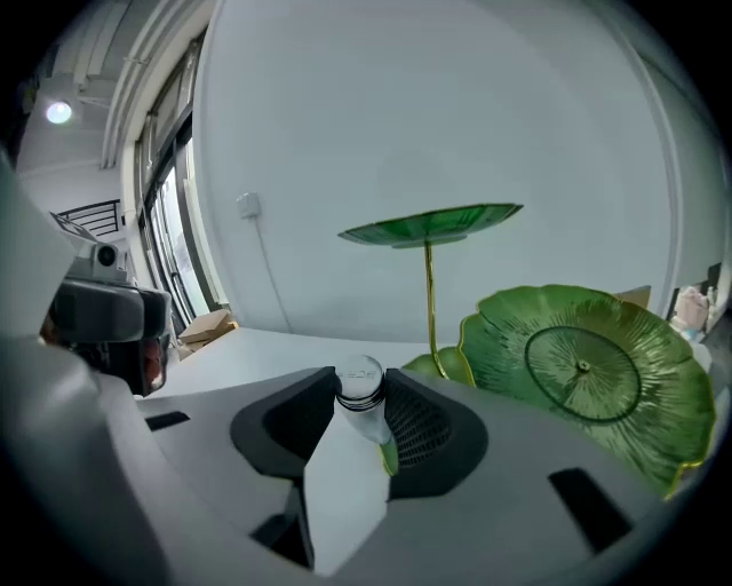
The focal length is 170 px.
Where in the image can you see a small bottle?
[366,418]

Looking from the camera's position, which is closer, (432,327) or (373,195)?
(432,327)

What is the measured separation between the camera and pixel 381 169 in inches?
16.54

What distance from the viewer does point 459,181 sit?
0.374 m

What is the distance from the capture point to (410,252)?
0.478 metres

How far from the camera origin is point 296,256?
0.595 meters

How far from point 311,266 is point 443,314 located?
0.467 metres

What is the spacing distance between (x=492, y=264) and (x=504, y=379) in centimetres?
45.7

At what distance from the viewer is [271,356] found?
472 millimetres

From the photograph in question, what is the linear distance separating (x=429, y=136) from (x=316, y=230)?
432 millimetres

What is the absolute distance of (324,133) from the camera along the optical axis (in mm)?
418

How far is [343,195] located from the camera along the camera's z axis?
1.557 ft

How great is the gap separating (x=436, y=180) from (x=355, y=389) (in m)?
0.495

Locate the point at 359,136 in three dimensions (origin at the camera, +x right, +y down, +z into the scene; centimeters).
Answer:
(-0.4, -42.8, 39.9)

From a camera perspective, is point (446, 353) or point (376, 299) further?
point (376, 299)

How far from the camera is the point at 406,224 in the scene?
96 millimetres

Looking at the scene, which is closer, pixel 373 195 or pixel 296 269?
pixel 373 195

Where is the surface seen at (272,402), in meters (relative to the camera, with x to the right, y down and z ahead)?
(-0.037, 0.049, 0.060)
